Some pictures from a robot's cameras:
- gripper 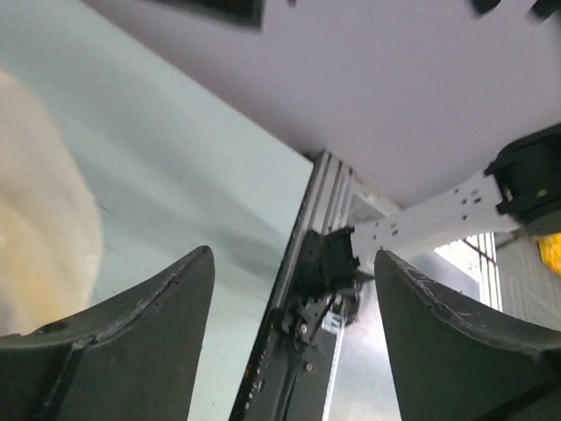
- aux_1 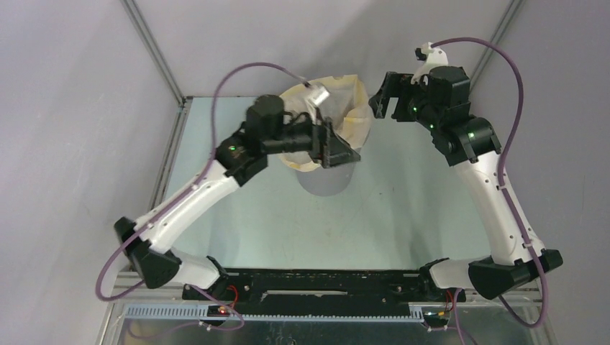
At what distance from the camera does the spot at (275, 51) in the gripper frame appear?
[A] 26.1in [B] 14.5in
A

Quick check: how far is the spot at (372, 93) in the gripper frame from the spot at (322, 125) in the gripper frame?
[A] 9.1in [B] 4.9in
B

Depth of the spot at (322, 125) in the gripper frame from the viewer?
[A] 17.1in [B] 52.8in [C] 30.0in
C

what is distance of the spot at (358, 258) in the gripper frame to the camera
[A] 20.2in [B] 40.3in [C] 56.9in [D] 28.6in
A

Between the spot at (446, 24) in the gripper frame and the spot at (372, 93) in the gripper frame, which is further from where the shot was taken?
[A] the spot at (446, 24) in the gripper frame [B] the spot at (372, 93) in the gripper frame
B

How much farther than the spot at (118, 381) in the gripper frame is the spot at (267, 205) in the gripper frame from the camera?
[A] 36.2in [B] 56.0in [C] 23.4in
C

